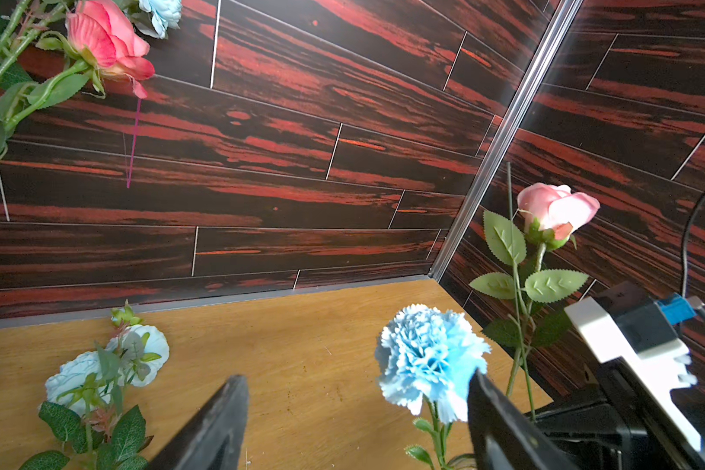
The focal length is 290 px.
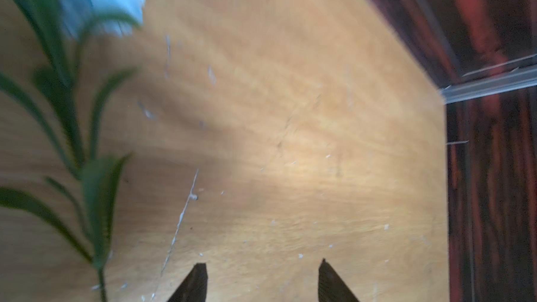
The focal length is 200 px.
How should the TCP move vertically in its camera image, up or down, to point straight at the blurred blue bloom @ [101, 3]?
up
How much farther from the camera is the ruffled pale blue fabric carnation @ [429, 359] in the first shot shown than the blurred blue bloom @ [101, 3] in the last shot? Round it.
6 cm
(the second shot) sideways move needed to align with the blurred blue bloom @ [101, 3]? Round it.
left by 8 cm
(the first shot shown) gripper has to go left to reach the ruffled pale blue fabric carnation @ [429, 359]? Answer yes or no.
no
